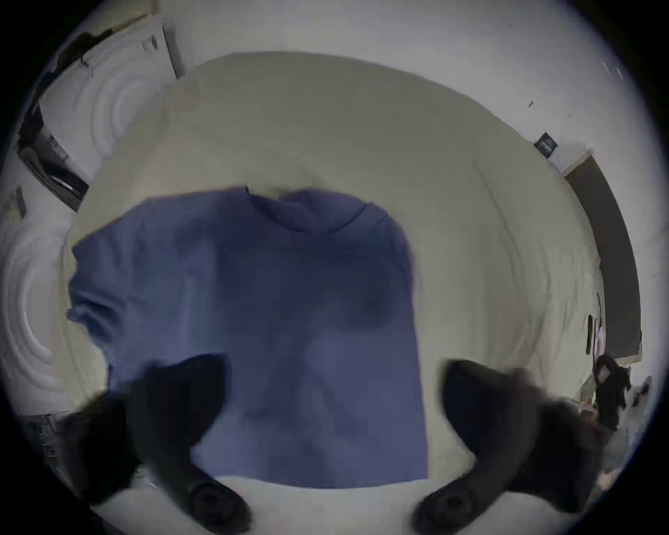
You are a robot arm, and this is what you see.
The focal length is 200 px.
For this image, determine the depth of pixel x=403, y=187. From the lens, pixel x=403, y=187 is about 9 inches away.
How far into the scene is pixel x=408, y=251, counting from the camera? Pixel x=408, y=251 is at a depth of 8 inches.
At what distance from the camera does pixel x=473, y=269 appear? The distance from the camera to pixel x=473, y=269 is 8 inches.
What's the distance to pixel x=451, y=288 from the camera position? From where the picture was taken, pixel x=451, y=288 is about 7 inches away.
